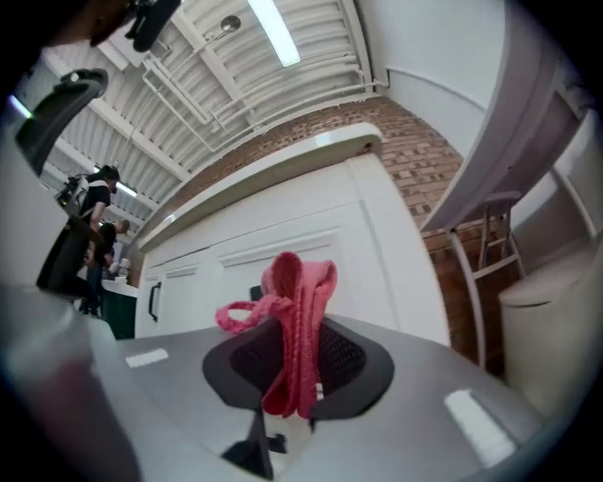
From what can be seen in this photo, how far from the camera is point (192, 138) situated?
1844 millimetres

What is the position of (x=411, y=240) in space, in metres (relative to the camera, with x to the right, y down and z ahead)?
(0.126, 0.001, 0.141)

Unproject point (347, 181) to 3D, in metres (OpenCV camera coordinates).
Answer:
(0.070, -0.091, 0.206)

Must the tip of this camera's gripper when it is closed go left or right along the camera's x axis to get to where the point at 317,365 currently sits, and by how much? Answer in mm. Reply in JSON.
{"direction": "right", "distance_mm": 18}

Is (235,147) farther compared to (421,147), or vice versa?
(235,147)

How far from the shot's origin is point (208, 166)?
2031 mm

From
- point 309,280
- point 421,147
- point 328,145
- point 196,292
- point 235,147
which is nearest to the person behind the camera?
point 309,280

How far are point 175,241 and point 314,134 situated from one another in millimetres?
1485

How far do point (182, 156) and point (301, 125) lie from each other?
2474 millimetres

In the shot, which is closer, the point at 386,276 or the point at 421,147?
the point at 386,276

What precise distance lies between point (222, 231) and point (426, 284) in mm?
340

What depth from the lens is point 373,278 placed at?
0.468 ft

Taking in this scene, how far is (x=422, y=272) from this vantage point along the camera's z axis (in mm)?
124

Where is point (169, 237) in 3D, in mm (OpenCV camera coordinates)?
(-473, -8, 399)

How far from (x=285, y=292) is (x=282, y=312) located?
0.58 inches

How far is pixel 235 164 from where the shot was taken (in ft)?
5.156

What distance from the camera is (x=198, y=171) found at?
2.217 metres

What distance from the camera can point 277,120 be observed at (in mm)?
1740

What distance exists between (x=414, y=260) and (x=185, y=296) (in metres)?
0.423

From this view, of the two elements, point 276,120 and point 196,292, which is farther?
point 276,120

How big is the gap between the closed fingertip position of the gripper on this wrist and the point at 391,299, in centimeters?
10.2

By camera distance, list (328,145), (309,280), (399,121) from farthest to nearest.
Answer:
(399,121) > (328,145) > (309,280)

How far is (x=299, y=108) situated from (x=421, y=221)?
7.144 feet

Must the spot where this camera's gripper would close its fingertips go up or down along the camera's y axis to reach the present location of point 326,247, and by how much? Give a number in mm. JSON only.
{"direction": "up", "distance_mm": 44}

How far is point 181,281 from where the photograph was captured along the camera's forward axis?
285 mm

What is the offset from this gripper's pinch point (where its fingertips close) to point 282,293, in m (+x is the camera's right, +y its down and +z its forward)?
(-0.006, -0.017, -0.014)

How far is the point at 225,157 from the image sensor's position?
184.6 cm
